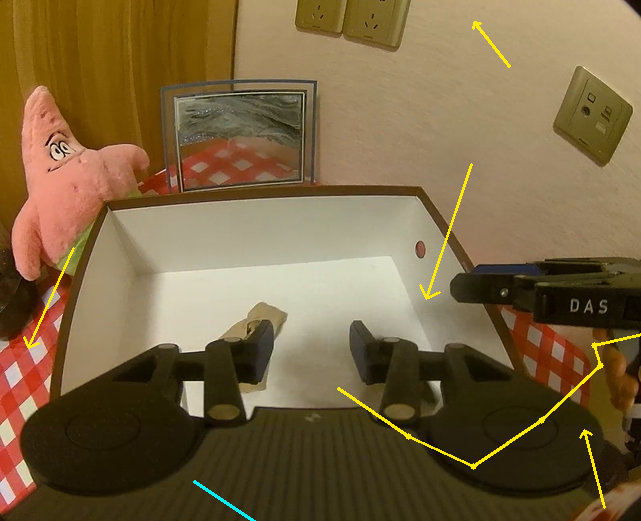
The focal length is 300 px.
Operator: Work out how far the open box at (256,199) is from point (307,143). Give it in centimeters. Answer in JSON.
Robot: {"answer_cm": 18.1}
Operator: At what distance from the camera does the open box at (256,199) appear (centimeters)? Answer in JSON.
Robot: {"answer_cm": 28.2}
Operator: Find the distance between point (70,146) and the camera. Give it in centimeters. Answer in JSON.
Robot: {"answer_cm": 26.1}
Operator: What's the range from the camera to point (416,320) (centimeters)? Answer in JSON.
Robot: {"answer_cm": 33.3}
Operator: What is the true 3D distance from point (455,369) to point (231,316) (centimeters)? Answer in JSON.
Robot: {"answer_cm": 27.1}
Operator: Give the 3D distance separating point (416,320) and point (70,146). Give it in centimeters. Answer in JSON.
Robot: {"answer_cm": 47.7}
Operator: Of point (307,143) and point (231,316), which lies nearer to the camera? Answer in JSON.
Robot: {"answer": "point (231,316)"}
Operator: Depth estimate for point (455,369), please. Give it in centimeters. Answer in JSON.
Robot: {"answer_cm": 7.5}
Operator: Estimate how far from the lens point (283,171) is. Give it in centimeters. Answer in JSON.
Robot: {"answer_cm": 43.0}
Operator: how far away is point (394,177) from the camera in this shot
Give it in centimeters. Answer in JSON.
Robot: {"answer_cm": 41.6}
